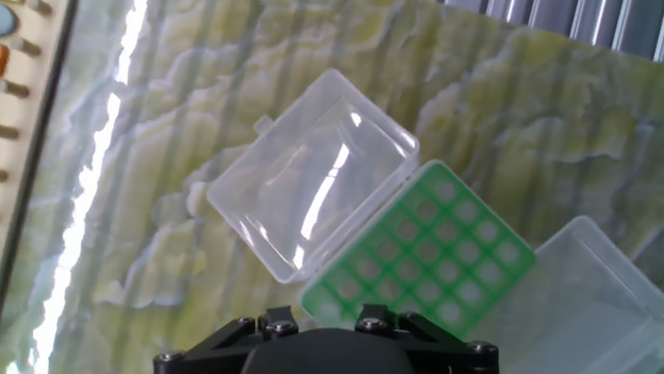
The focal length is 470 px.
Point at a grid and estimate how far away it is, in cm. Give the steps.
Position in the image: (437, 260)
Endpoints: (367, 228), (468, 329)
Size in the image = sqrt((468 - 367)**2 + (329 - 228)**2) = 143 px
Physical size ~ 8.5 cm
Distance from the camera = focal length * physical size / size in the image = 470 * 8.5 / 143 = 27.9 cm
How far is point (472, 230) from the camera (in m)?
0.282
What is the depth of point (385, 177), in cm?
41.2
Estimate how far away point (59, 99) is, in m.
0.417
